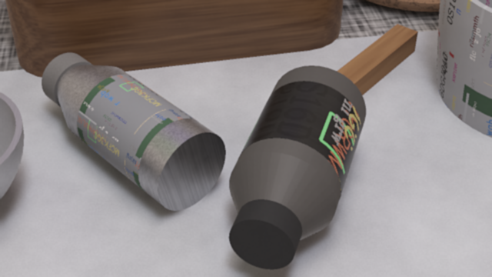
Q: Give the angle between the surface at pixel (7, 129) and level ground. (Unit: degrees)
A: 70
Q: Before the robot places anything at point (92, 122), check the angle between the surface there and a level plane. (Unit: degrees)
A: 63
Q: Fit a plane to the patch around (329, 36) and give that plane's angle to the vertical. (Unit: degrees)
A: 0
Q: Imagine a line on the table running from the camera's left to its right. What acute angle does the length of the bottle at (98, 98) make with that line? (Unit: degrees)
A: 46
